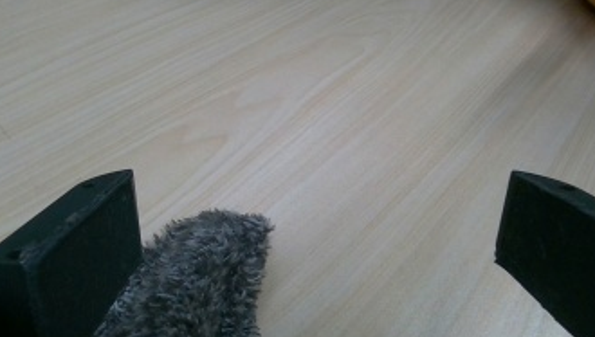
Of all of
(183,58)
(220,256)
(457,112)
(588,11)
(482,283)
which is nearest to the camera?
(220,256)

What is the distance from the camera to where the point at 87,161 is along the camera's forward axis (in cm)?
18.9

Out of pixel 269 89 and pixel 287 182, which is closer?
pixel 287 182

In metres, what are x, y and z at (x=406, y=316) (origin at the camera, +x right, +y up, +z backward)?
(0.039, -0.053, -0.144)

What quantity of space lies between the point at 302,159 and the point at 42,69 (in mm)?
178

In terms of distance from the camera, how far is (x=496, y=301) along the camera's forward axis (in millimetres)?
149

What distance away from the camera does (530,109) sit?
0.220 m

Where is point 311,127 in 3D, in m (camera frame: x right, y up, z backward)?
(0.007, 0.022, -0.208)

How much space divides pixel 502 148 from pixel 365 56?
100mm

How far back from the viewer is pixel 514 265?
0.089 meters

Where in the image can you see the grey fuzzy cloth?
(195, 301)

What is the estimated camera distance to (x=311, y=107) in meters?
0.218

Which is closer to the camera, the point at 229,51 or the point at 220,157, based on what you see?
the point at 220,157

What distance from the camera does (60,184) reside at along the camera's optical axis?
180 mm

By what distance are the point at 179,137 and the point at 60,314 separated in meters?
0.145

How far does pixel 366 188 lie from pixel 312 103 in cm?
6.4

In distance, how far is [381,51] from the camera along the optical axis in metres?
0.255

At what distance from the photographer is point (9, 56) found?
247 millimetres
